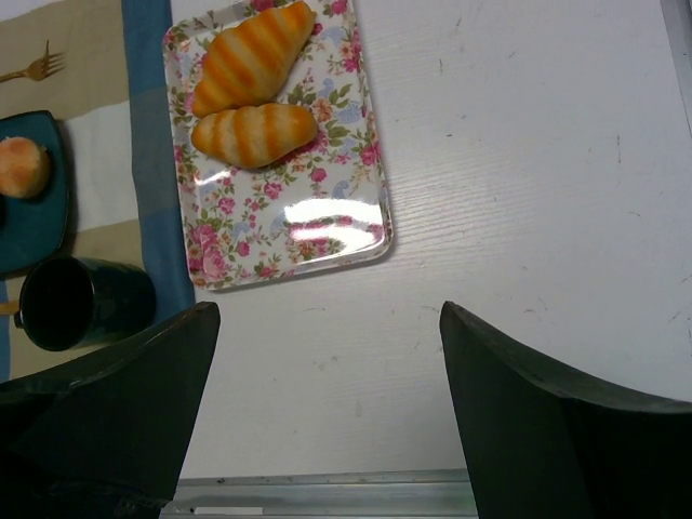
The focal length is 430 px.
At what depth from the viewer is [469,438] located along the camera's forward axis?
118 millimetres

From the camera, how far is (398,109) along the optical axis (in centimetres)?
40.7

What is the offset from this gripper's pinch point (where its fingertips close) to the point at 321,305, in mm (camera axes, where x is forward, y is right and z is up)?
(261, -18, -22)

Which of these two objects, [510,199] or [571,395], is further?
[510,199]

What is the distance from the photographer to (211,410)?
0.430 m

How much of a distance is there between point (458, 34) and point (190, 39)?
0.291 m

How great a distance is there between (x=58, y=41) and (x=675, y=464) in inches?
26.48

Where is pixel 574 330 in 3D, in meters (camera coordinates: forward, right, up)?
(0.356, 0.193, -0.054)

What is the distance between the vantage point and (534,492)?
0.262ft

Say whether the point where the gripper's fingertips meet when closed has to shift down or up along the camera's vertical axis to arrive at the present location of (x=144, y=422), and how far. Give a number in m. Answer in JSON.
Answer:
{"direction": "down", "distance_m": 0.018}

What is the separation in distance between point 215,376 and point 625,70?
0.474 metres

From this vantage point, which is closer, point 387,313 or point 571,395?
point 571,395

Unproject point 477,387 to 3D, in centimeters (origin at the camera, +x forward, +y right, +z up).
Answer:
(11.2, 3.5, -3.2)

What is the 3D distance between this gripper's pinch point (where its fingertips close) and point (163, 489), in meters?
0.071

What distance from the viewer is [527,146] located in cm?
37.6

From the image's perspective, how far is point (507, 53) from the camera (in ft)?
1.266

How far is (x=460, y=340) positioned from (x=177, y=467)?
8.8 cm

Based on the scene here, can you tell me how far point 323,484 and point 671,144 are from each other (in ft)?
1.406

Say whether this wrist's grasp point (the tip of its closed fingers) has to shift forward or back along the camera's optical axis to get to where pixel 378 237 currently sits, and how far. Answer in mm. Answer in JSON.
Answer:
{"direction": "forward", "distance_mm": 250}

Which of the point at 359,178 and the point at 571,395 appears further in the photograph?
the point at 359,178

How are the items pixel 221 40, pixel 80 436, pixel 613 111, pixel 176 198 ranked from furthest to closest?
pixel 176 198, pixel 221 40, pixel 613 111, pixel 80 436

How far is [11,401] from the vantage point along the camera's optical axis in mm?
60

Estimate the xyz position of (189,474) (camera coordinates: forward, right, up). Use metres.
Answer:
(0.432, -0.161, -0.214)

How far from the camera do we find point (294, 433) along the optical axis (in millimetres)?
408

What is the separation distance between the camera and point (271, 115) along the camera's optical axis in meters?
0.396

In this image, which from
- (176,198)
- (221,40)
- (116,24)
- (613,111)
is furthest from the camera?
(116,24)

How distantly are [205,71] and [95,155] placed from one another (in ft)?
0.581
